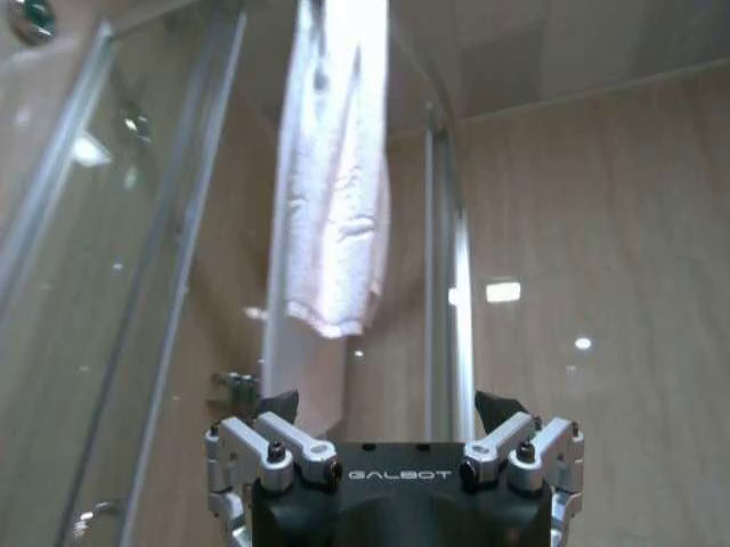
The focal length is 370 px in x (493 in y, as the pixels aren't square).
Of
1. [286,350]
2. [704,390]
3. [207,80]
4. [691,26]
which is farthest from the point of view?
[691,26]

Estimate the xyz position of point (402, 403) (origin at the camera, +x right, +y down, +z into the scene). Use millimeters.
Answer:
(111, 313, 1222)

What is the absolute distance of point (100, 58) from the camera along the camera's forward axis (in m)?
0.951

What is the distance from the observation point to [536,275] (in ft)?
3.992

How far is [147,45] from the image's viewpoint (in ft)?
3.181

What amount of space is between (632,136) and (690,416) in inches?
28.39

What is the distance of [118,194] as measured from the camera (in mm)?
809

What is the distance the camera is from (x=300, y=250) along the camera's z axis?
0.497 m

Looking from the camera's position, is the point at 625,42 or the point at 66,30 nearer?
the point at 66,30

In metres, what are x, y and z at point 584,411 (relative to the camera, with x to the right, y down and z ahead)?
(0.606, 0.283, 1.031)

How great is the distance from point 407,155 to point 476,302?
611 millimetres

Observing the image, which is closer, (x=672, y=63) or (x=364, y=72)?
(x=364, y=72)

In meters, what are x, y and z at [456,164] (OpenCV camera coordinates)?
(0.287, -0.275, 1.203)

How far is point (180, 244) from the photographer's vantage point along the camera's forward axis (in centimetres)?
65.2

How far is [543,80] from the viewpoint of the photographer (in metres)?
1.379

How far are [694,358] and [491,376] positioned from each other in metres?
0.524

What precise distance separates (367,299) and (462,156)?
111.8cm

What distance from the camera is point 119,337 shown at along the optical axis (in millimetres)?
601

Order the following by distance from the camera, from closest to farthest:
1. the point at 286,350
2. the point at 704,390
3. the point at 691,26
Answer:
the point at 286,350 → the point at 704,390 → the point at 691,26

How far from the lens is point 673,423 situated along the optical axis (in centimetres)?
95.1

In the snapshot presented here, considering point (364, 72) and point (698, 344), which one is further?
point (698, 344)

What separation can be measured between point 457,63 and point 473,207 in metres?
0.405

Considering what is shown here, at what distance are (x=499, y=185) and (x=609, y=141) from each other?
0.384 m
